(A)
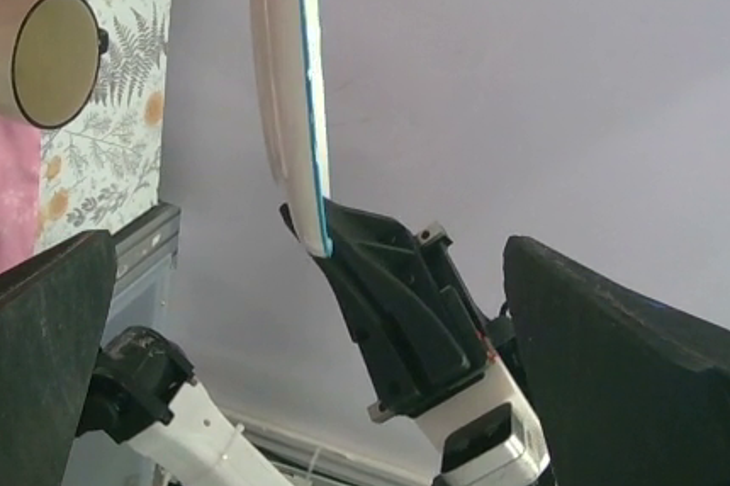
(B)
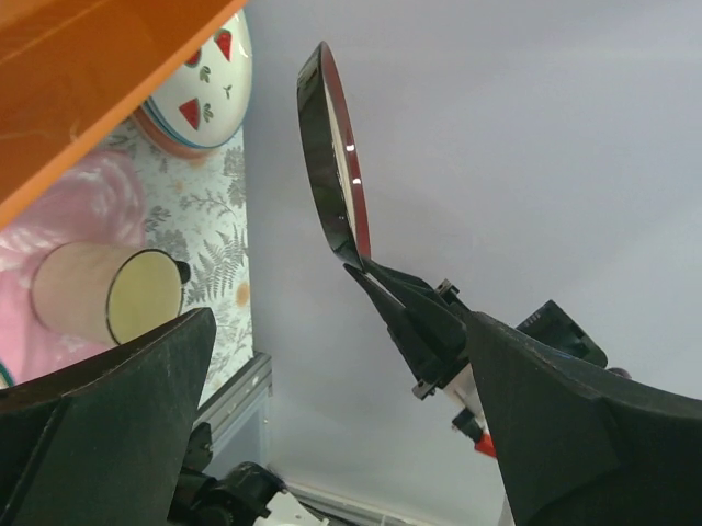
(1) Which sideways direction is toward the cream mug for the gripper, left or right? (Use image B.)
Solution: Left
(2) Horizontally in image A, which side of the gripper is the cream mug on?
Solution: Left
